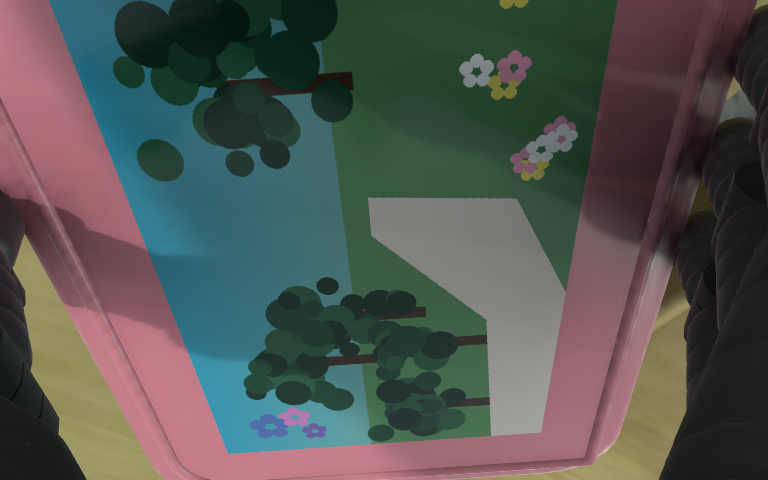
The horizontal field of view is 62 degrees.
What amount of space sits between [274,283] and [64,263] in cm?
4.5

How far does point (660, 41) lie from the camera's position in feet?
0.364

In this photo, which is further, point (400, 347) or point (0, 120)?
point (400, 347)

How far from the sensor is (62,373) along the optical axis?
282 mm

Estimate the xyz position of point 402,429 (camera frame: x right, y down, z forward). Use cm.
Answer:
(0.5, 5.4, 18.3)

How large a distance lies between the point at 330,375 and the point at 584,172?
8.2 cm

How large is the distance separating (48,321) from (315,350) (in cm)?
15.6

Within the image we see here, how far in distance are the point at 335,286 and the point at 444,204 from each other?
33 mm

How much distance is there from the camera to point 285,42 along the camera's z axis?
0.108m

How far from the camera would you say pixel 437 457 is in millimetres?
194

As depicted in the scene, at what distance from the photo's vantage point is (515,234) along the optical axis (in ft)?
0.452

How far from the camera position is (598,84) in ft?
0.379

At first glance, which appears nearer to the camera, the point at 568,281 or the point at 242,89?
the point at 242,89

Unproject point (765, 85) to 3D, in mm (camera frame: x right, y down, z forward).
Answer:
(61, -25, 103)

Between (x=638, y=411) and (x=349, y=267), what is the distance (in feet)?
0.878

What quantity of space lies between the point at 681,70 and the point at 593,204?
0.031 metres

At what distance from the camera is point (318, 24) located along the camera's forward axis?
0.106m

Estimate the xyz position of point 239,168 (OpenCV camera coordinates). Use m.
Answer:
(-0.028, -0.014, 0.124)

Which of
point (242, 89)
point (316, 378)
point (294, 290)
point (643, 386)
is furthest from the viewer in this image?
point (643, 386)

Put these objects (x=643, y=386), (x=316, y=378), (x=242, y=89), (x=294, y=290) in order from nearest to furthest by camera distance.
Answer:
(x=242, y=89)
(x=294, y=290)
(x=316, y=378)
(x=643, y=386)

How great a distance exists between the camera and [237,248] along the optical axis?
13.7 cm

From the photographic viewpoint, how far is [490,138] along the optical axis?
122 millimetres

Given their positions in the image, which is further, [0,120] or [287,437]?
[287,437]
